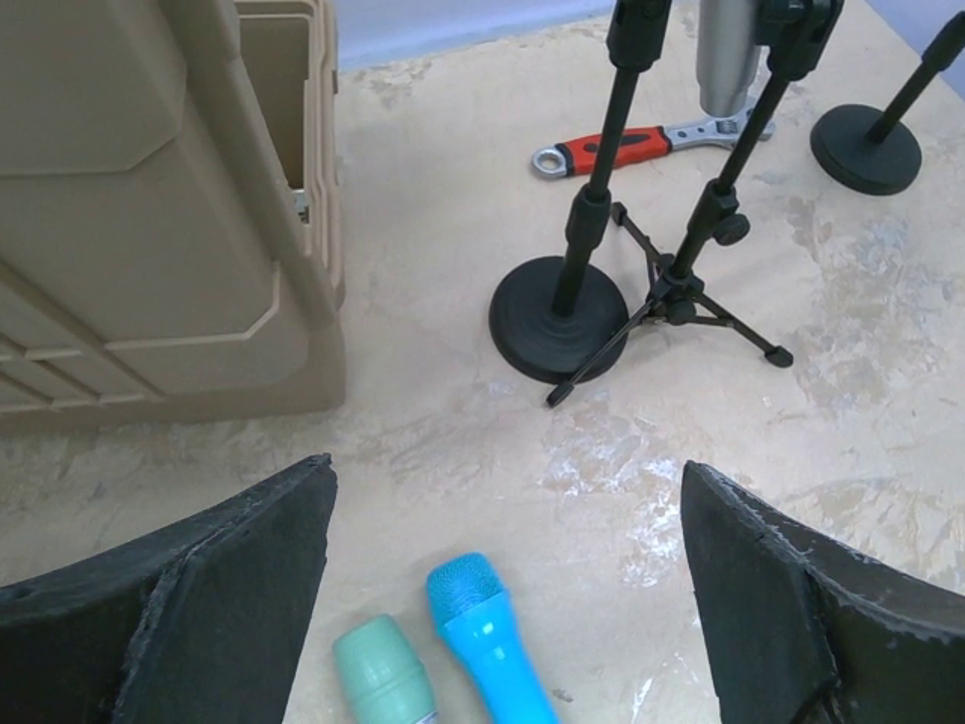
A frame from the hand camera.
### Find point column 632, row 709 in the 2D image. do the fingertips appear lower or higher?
The fingertips are higher in the 2D image.

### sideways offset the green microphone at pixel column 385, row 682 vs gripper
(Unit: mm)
Maybe 78 millimetres to the left.

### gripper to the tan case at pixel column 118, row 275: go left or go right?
The answer is left.

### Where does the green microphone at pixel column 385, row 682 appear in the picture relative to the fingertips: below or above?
The green microphone at pixel column 385, row 682 appears below the fingertips in the picture.

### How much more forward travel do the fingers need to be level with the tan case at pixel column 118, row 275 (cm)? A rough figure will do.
I'd say 5 centimetres.

